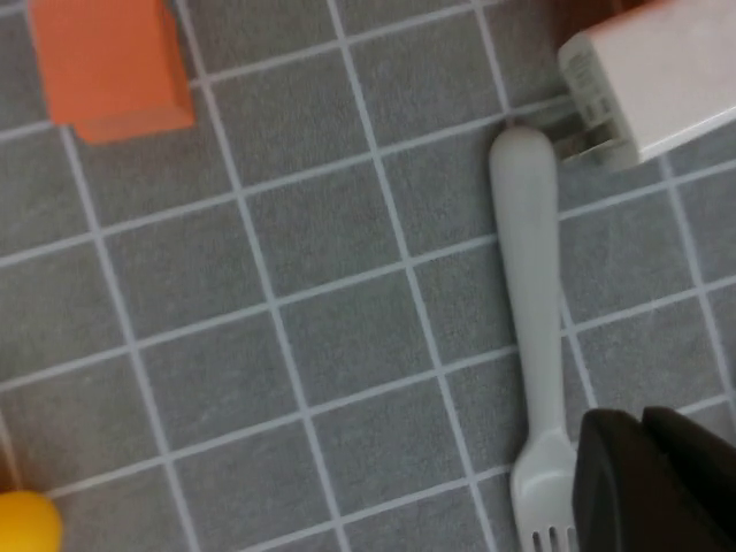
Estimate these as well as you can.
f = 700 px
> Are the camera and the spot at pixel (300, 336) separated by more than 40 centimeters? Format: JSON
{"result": false}
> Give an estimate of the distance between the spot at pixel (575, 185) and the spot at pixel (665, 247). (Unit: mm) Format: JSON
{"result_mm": 39}
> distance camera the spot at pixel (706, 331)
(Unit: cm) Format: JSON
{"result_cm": 24.9}
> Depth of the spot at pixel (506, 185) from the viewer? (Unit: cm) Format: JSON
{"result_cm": 24.5}
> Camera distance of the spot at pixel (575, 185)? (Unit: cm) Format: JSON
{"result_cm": 24.7}
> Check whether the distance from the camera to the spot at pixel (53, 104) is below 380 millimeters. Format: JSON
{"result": true}
